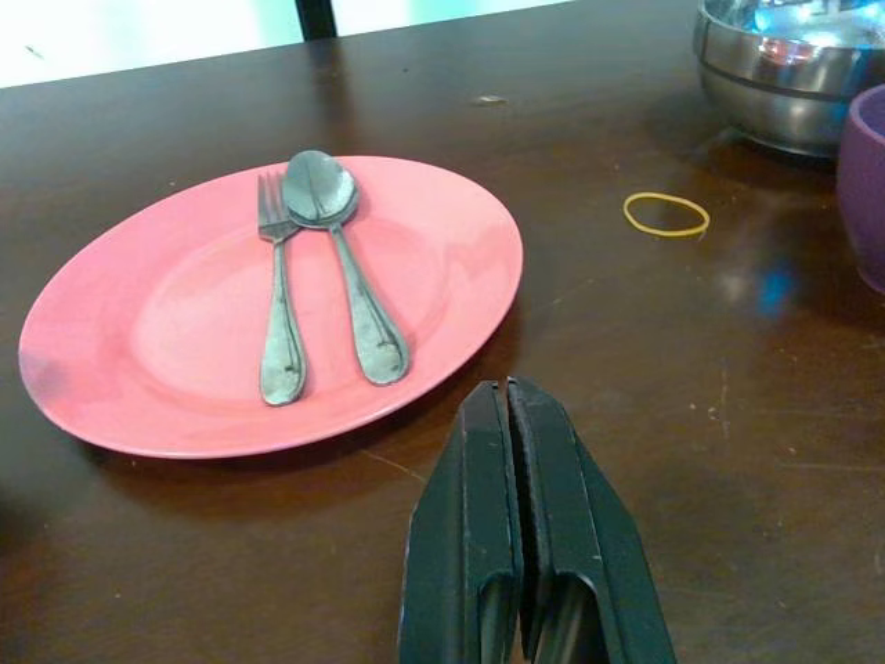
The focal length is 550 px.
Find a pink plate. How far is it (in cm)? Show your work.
Position in the image: (180, 334)
Endpoints: (24, 383), (519, 234)
Apparent size = √((519 - 24)² + (383 - 234)²) = 517 px
Actual size ≈ 21.0 cm
Depth = focal length · actual size / apparent size = 550 · 21.0 / 517 = 22.3 cm
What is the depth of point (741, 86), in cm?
30.7
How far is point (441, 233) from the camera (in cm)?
28.0
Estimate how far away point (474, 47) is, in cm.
55.2
